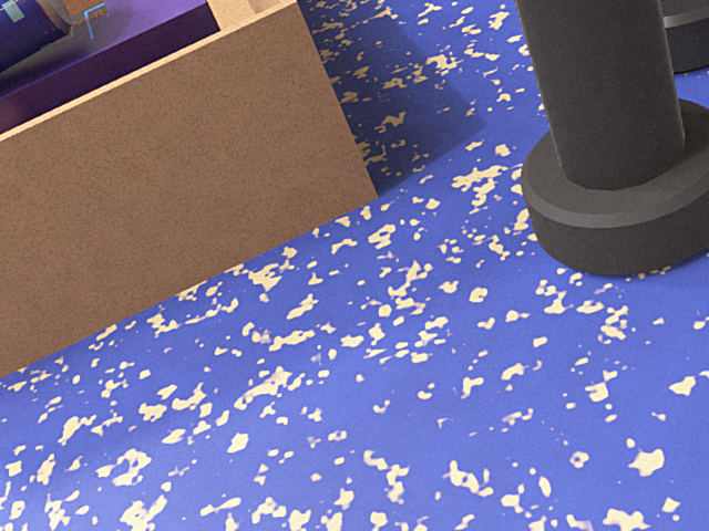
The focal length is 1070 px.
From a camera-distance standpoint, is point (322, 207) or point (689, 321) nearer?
point (689, 321)

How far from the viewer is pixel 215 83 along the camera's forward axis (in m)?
0.508

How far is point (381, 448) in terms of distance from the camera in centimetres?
43.5

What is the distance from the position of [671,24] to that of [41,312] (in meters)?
0.354

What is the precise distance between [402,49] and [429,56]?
0.087 ft

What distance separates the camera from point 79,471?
488 mm

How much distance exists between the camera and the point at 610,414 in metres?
0.409

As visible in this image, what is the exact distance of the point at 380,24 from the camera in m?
0.722

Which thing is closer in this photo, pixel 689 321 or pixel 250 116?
pixel 689 321

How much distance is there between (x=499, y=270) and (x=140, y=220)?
0.597 ft

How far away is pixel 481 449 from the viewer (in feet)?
1.369

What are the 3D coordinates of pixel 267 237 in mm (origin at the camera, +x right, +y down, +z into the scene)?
(-46, -15, 563)

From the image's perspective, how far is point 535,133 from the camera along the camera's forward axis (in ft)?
1.854

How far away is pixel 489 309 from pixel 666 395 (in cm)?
9.6

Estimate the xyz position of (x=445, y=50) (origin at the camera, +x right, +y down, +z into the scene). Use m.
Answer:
(0.057, -0.134, 0.665)

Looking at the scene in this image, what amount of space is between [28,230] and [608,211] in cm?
27.7

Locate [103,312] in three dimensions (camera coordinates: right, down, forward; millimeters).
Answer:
(-132, 25, 560)

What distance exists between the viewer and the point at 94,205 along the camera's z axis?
525 millimetres

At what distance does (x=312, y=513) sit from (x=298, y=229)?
0.186m

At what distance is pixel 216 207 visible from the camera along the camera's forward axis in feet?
1.787

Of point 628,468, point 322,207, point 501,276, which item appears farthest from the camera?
point 322,207

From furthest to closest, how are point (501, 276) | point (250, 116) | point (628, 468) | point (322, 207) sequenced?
point (322, 207) > point (250, 116) > point (501, 276) > point (628, 468)
